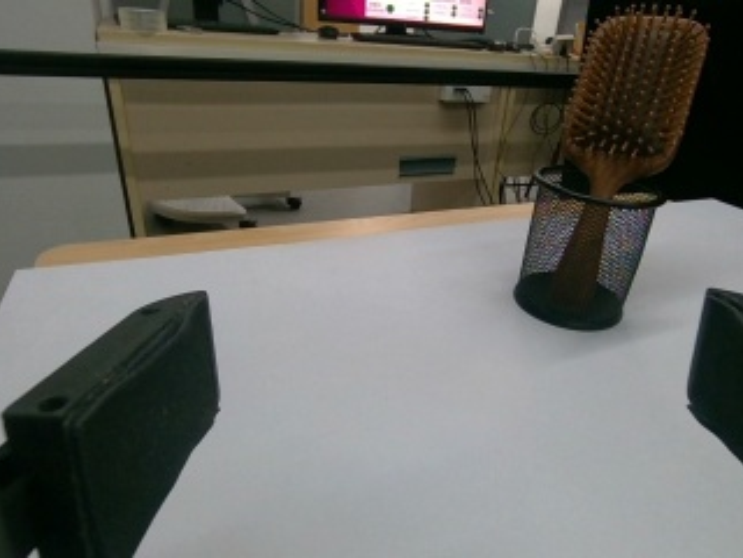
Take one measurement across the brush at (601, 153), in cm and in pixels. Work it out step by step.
True span ≈ 7.0 cm
Edge pixels: (564, 142), (659, 170)
Span in the image = √((659 - 564)² + (170 - 142)²) = 99 px
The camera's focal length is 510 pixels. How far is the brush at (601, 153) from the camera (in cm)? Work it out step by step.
Distance = focal length × true span / span in the image = 510 × 7.0 / 99 = 36.1 cm
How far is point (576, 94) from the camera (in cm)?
37.9
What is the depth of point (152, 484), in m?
0.07
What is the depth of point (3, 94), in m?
1.10
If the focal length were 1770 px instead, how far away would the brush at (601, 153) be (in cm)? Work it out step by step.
Distance = focal length × true span / span in the image = 1770 × 7.0 / 99 = 125.2 cm
